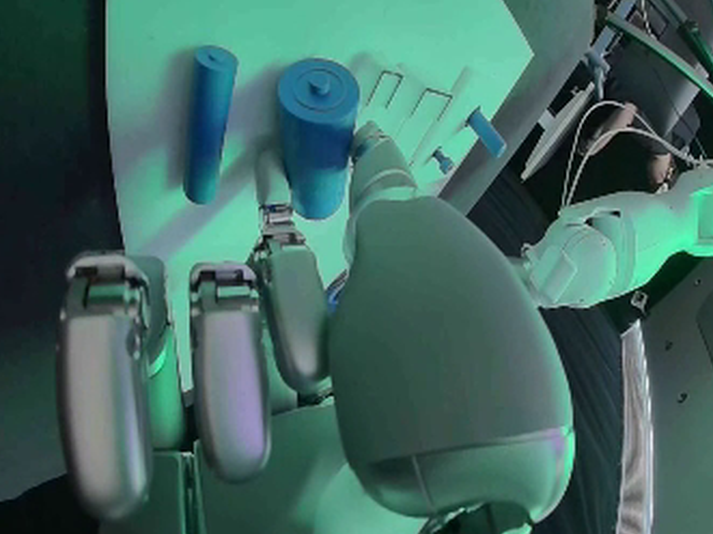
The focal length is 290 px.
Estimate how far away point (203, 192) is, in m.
0.107
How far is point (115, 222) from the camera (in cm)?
10.4
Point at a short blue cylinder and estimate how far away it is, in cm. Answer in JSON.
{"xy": [317, 100], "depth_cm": 10.5}
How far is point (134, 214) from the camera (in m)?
0.105
